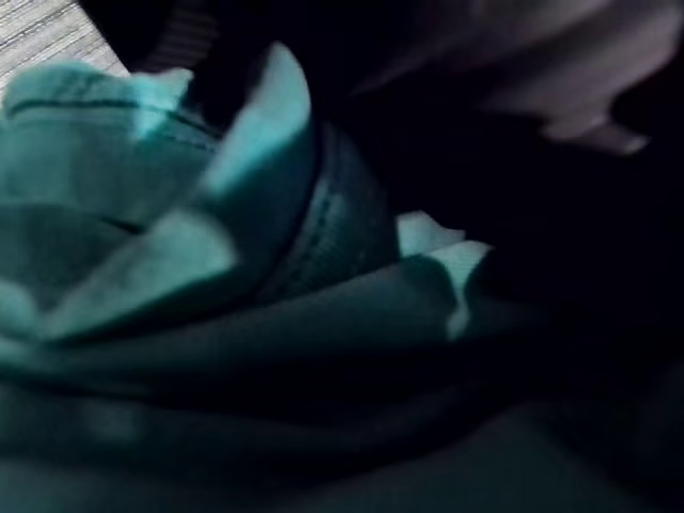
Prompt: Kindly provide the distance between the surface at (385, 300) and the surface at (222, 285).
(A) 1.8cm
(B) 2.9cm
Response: (B) 2.9cm

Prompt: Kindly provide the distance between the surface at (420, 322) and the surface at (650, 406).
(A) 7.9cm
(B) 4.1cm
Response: (B) 4.1cm

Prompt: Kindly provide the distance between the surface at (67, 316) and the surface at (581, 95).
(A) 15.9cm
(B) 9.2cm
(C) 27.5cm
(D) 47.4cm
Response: (B) 9.2cm

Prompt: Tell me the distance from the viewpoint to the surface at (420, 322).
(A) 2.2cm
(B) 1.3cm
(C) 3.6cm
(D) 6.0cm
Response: (D) 6.0cm

